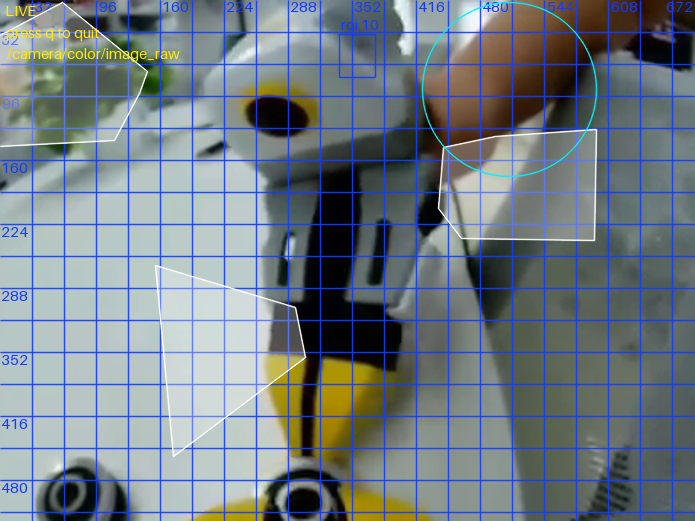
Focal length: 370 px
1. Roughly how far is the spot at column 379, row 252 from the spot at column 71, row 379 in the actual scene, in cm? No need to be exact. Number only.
20
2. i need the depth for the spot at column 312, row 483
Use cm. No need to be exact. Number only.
11
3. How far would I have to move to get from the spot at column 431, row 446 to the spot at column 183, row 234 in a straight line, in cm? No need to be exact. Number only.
28
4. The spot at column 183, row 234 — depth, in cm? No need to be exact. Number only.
33
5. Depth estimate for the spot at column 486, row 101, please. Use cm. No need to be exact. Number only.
19
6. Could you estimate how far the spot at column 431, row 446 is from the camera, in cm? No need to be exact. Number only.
15
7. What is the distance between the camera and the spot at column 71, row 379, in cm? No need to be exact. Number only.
18
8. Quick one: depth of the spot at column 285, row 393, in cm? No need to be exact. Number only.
14
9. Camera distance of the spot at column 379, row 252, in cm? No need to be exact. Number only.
14
